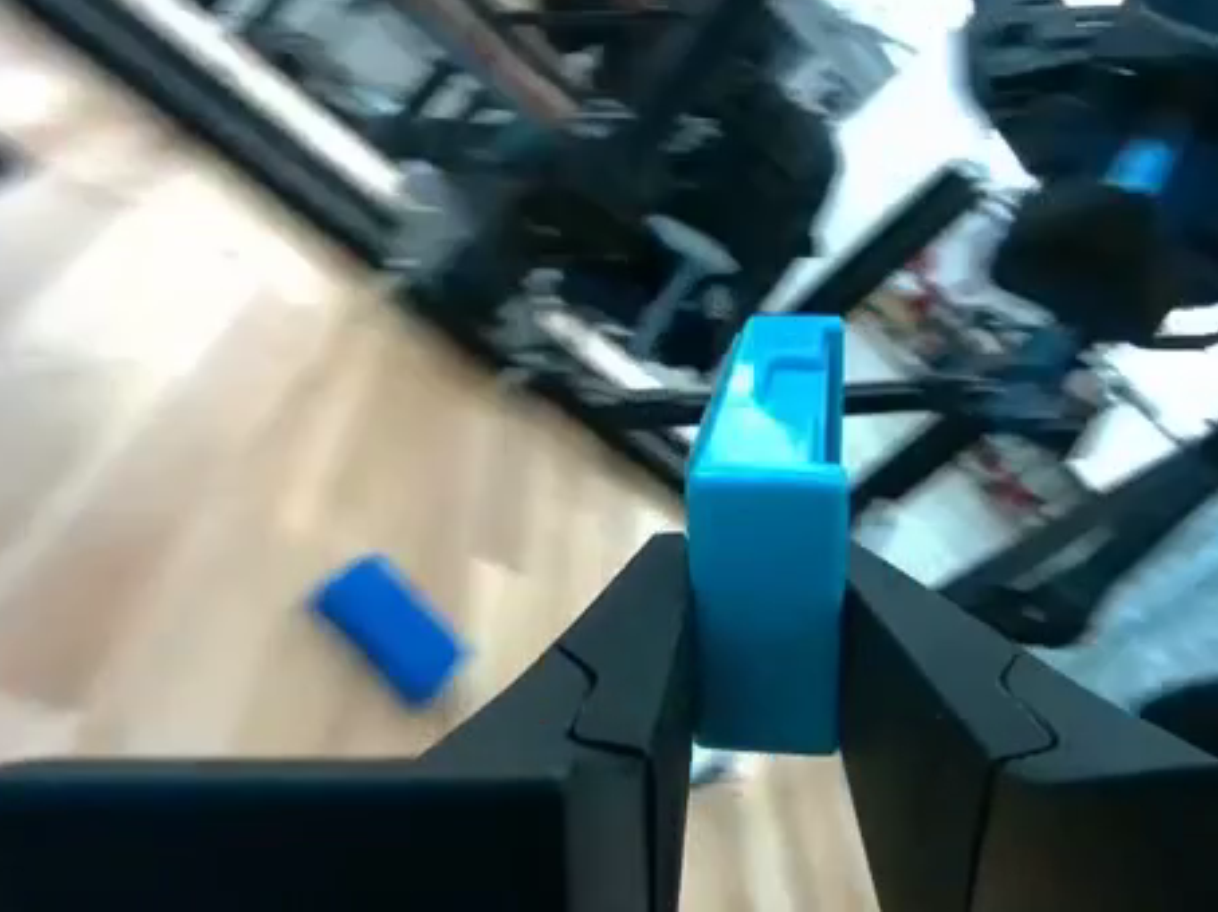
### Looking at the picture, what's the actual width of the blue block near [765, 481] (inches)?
0.6

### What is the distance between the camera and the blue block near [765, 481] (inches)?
3.4

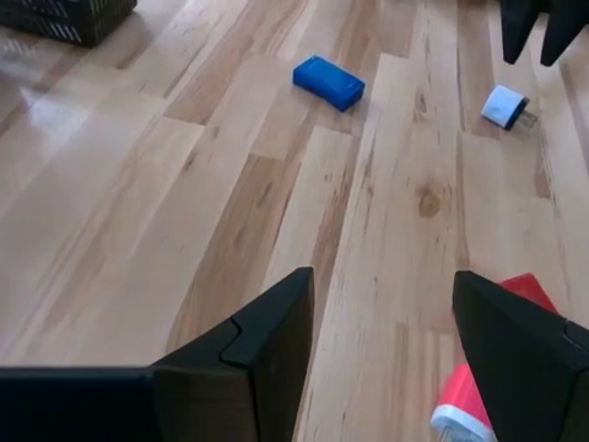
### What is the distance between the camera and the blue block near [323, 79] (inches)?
14.5

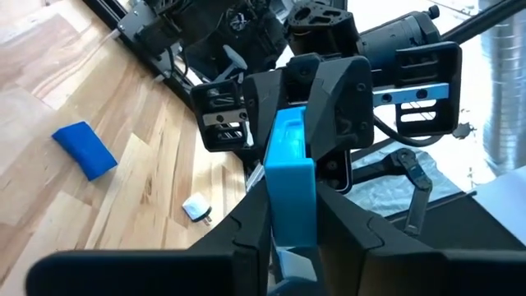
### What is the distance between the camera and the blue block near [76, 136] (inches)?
11.1

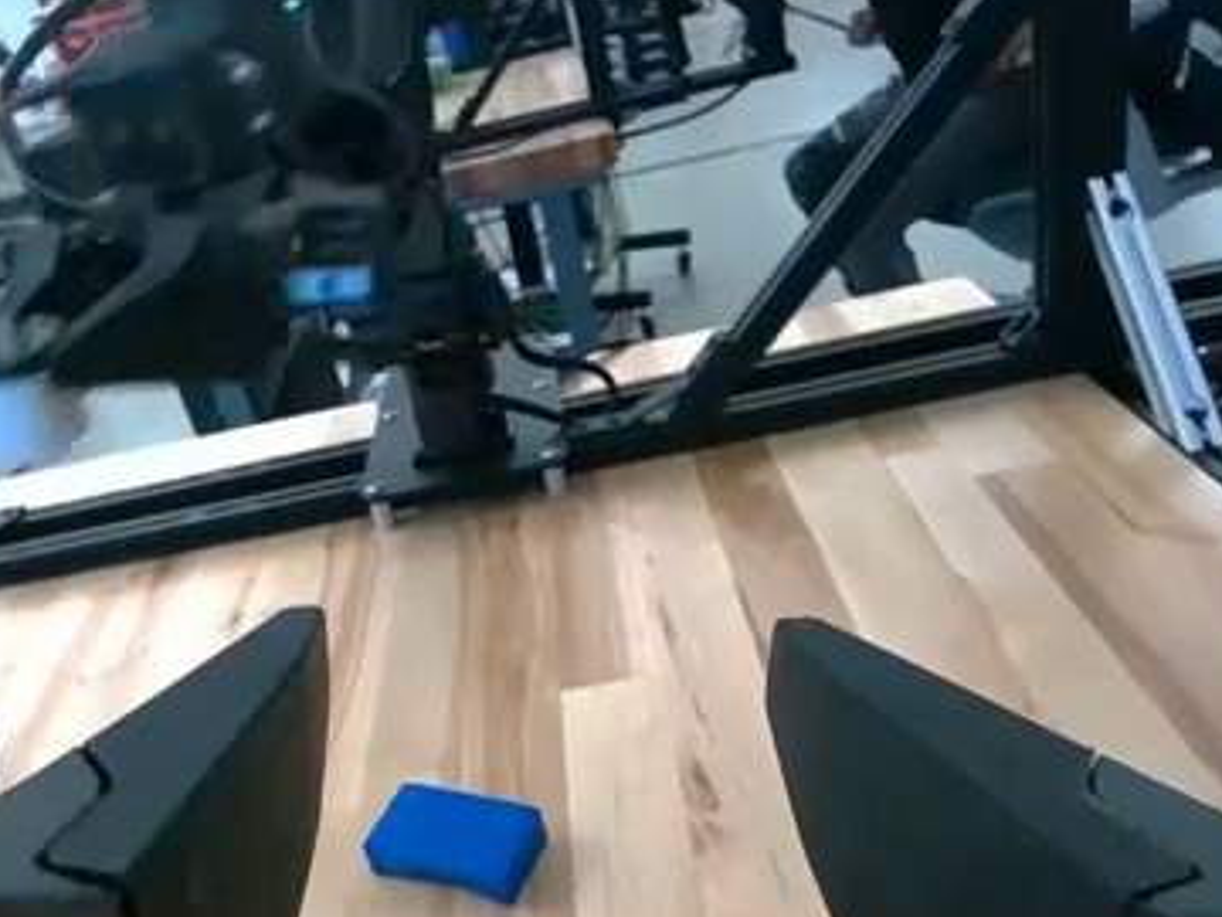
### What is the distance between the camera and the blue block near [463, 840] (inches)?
16.0

